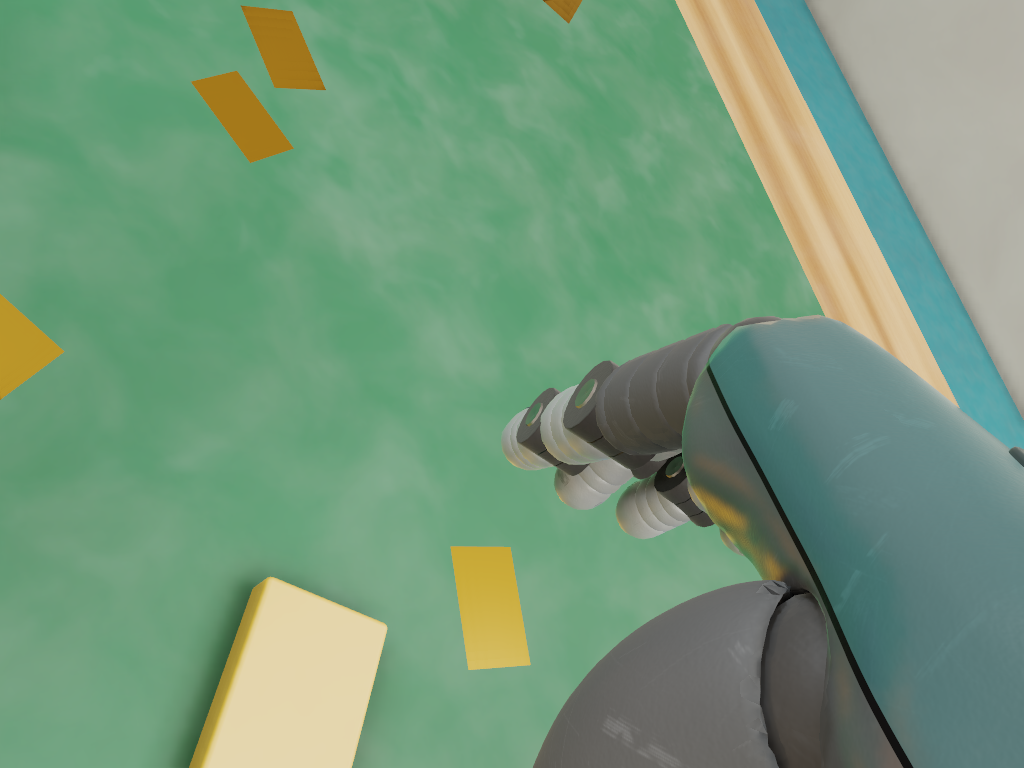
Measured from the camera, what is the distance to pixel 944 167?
2.539 m

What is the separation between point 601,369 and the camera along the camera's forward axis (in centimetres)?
18.5

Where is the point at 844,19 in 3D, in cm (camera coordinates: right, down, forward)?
(94.5, -103.6, 271.7)

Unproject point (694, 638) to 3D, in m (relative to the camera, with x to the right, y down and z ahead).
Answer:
(0.019, 0.026, 0.099)

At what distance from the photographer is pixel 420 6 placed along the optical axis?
497mm

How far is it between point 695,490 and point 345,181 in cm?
31.8

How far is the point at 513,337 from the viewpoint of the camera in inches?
17.01

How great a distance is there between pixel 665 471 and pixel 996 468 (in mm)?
125

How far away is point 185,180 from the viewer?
366 millimetres

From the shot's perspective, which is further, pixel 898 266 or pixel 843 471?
pixel 898 266

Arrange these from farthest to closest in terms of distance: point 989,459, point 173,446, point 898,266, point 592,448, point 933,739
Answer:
1. point 898,266
2. point 173,446
3. point 592,448
4. point 989,459
5. point 933,739

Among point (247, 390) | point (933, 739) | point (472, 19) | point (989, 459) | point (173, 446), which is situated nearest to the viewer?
point (933, 739)

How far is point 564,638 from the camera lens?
37.6 centimetres

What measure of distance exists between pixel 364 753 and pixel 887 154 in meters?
2.694

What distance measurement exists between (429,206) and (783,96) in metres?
0.388

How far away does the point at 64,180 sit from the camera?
337mm

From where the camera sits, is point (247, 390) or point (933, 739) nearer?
point (933, 739)

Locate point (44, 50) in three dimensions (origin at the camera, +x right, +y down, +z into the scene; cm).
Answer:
(-17.4, -12.4, 35.5)

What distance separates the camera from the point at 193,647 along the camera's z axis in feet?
0.965

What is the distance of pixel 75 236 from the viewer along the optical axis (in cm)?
33.0

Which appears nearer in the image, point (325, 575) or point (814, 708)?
point (814, 708)

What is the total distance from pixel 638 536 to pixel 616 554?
0.186 meters

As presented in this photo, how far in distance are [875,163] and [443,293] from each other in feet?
8.099
